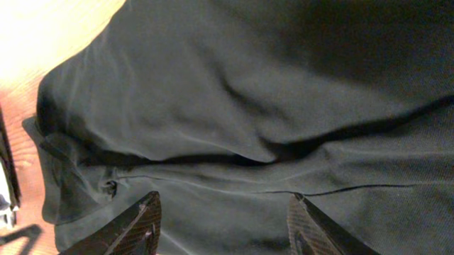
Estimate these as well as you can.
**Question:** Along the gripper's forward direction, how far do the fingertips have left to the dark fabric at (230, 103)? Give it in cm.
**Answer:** 11.1 cm ahead.

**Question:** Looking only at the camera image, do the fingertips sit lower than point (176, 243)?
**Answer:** No.

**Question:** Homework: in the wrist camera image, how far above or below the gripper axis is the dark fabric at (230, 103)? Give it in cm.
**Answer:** Approximately 0.8 cm up.

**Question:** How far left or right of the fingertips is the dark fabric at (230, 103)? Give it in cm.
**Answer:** My estimate is 0.4 cm to the right.

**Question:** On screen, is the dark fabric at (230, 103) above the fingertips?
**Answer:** Yes.

